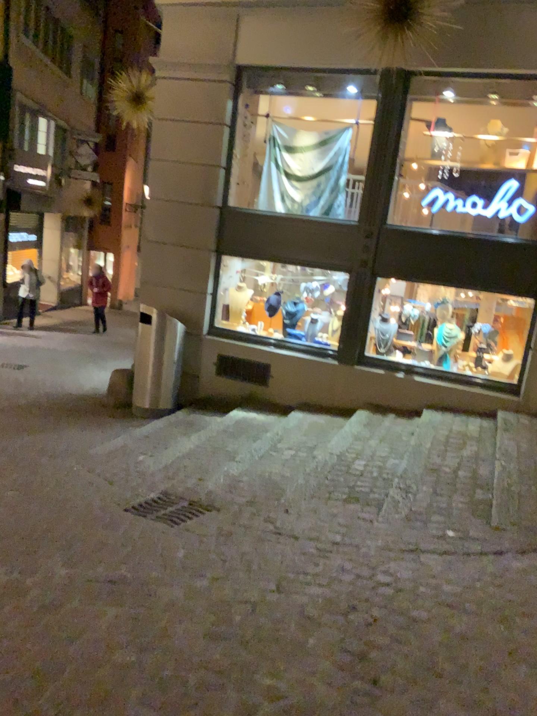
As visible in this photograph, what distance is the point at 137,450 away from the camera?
15.6 ft

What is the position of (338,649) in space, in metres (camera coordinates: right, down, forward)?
(0.26, 1.10, 2.20)

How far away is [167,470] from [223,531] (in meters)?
1.15

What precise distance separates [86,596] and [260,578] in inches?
30.0

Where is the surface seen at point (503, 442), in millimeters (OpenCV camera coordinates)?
(1864, 725, 4703)

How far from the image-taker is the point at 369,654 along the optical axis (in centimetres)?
217

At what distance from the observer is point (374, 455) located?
4516 mm

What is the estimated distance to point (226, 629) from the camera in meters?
2.29

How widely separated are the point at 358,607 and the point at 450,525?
108 cm

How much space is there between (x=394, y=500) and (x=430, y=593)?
1.10 meters

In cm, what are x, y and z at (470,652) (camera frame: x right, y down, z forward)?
(75, 112, 220)

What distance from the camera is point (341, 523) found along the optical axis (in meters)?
3.44

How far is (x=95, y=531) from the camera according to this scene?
3.21m

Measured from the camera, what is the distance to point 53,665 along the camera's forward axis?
2.02 metres

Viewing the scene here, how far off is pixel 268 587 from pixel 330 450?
211 cm

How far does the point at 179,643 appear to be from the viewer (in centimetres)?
218

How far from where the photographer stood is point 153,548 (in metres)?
3.02
